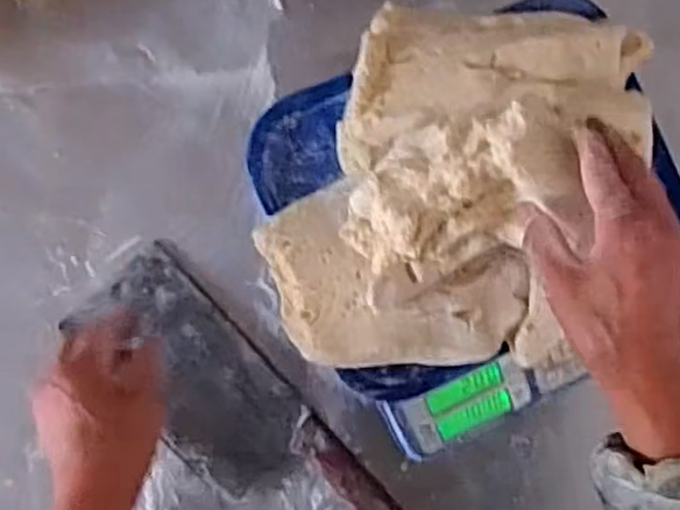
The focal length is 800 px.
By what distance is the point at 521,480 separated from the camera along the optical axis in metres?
0.689

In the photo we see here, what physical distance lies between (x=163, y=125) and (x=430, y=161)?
27.3cm

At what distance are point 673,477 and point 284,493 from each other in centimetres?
36.8

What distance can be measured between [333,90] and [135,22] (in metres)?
0.209

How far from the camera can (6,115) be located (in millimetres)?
678

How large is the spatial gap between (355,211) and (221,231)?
0.613 ft

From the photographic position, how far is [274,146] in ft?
1.907

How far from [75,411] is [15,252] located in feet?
0.734

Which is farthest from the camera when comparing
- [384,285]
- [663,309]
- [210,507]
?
[210,507]

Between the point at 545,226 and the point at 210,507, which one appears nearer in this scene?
the point at 545,226

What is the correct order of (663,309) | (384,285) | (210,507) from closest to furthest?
(663,309), (384,285), (210,507)

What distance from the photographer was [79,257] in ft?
2.216

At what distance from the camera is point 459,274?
0.532m

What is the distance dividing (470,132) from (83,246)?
0.346 metres

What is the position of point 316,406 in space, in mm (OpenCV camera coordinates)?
(-17, 126, 676)

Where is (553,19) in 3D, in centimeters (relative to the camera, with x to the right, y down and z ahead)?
(15.3, -16.7, 54.8)

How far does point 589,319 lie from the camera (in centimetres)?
42.4

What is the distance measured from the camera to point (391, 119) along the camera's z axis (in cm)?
53.2

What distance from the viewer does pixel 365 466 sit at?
673mm

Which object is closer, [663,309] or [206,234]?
[663,309]

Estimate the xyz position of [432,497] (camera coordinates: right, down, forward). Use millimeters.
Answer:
(80, 203, 672)

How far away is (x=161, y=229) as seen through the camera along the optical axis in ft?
2.224

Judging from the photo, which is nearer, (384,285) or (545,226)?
(545,226)
